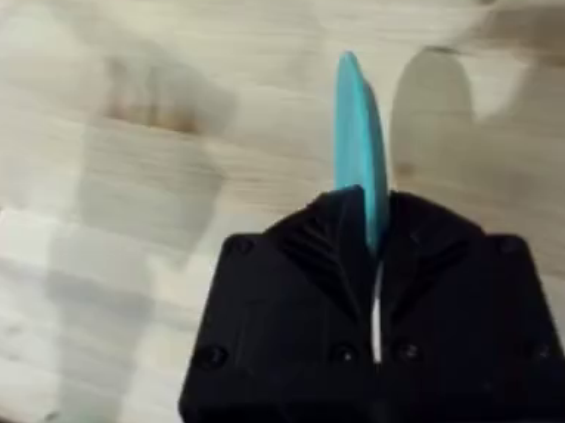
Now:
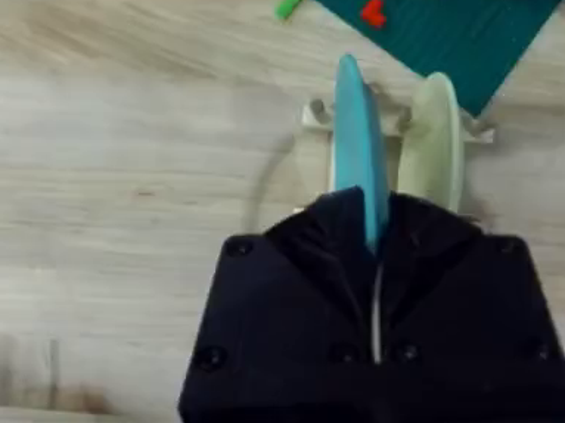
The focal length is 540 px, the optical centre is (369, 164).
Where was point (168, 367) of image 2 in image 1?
[246, 94]
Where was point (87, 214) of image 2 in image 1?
out of view
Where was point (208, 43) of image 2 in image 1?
out of view
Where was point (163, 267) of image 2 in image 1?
[244, 1]
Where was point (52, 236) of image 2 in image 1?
out of view
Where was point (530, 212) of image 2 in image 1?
out of view
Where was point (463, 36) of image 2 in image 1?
out of view
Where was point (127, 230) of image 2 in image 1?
out of view
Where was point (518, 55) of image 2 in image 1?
out of view
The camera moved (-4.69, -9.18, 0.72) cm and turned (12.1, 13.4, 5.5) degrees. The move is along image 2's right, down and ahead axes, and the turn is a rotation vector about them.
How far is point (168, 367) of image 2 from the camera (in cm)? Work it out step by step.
Match in image 1: (246, 94)
Lens distortion: small
Without the rotation = (246, 94) rotated by (-12.1, -13.4, -5.5) degrees = (102, 227)
Parallax in y = 227 - 367 = -140 px
Pixels from centre = 227 - 164 = 63 px
Depth = (focal length * move down - pixels from centre * move ahead) / parallax = (540 * (-9.18) - 63 * 0.72) / (-140) = (-4957.2 - 45.36) / (-140) = -5002.56 / (-140) = 35.7 cm
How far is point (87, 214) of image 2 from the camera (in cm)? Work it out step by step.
Match in image 1: out of view, so can't triangulate
Depth ≈ 36.0 cm
